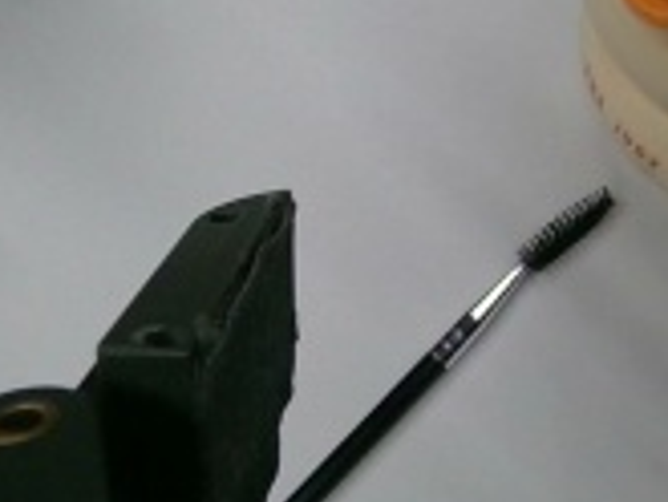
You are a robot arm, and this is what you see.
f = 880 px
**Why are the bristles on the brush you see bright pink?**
They aren't pink; they're black.

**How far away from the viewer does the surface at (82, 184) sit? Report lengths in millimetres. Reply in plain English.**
From where the picture was taken, the surface at (82, 184) is about 254mm away.

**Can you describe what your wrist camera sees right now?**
A slim brush lies diagonally on a plain, pale grey surface. My dark gripper finger reaches in from the lower left. In the upper right corner, part of a rounded cream-coloured object with an orange area and some reddish markings is visible.

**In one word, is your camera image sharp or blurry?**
Blurry

